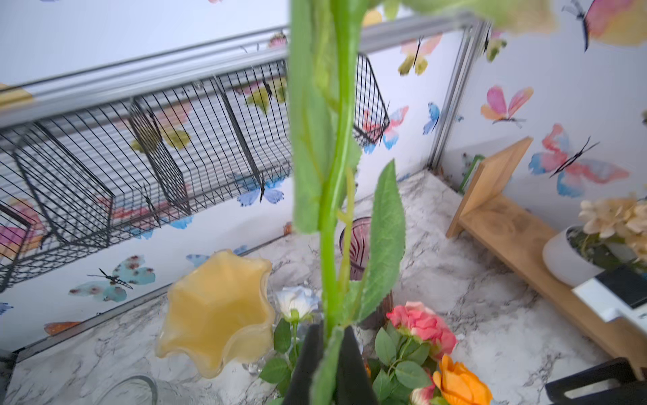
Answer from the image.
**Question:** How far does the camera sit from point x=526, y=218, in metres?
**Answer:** ~0.512 metres

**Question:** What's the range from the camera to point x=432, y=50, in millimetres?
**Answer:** ~536 millimetres

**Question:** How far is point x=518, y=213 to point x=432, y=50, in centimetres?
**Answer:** ~40.8 centimetres

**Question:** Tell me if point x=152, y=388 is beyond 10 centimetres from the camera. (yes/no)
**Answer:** yes

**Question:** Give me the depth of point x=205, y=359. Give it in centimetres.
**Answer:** ~24.2 centimetres

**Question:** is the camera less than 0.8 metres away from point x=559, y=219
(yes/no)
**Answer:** yes

